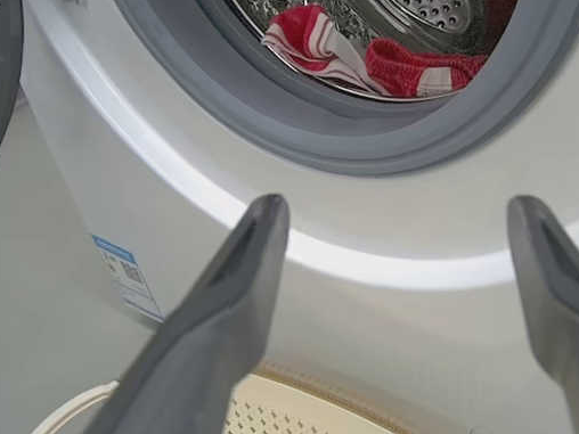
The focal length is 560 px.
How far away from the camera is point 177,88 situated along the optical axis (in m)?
0.40

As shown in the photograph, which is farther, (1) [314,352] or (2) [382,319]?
(1) [314,352]

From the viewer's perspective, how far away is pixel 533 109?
0.818 ft

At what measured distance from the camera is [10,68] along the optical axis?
0.39m

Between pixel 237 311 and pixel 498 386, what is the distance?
0.33 m

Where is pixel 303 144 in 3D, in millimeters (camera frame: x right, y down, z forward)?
(9, -46, 353)

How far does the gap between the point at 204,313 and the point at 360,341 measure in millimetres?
362

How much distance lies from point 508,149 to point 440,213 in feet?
0.21

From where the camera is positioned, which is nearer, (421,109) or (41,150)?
(421,109)

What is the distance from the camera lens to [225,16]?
0.41m

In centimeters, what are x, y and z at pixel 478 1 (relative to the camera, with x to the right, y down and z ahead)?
(20.8, -23.9, 58.1)

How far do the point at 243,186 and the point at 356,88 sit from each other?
0.11 meters

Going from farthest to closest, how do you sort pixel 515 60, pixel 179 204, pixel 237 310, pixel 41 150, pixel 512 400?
pixel 41 150
pixel 179 204
pixel 512 400
pixel 515 60
pixel 237 310

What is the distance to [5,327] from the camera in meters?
0.71

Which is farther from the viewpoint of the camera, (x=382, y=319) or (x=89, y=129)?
(x=89, y=129)

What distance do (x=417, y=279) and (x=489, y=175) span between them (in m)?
0.09

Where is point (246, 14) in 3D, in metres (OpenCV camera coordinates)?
(-0.033, -0.156, 0.426)

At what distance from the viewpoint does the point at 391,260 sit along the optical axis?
368 mm

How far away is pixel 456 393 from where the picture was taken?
1.291ft

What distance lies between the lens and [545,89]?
23.9 centimetres

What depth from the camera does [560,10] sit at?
211 millimetres

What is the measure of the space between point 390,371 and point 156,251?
0.23 metres

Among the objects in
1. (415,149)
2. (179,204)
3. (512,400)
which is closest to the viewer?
(415,149)
